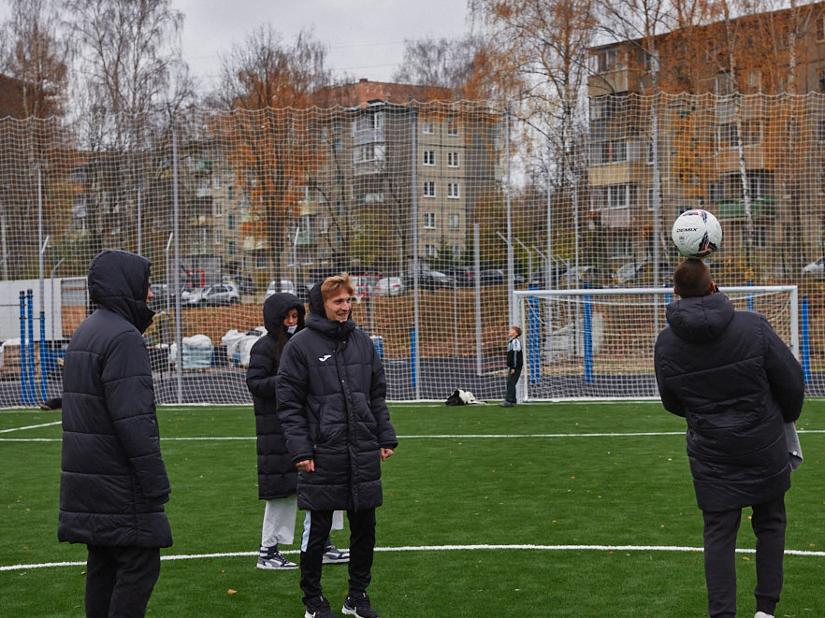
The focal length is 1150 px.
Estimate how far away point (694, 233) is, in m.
5.145
